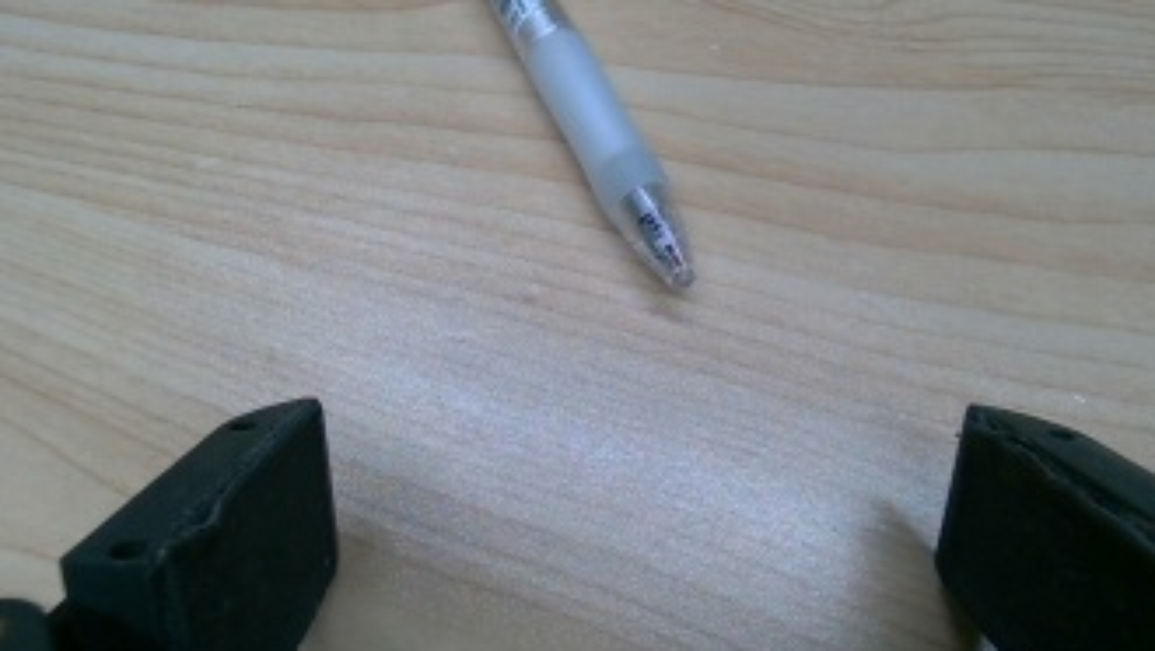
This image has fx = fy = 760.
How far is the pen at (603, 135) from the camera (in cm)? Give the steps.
Physical size ≈ 1.1 cm
Edges: (572, 153), (630, 120)
Size in pixels = √((630 − 572)² + (153 − 120)²) = 67 px
Depth = focal length × physical size / size in pixels = 760 × 1.1 / 67 = 12.5 cm
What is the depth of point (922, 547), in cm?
10.3
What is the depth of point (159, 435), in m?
0.110
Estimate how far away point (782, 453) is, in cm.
10.9
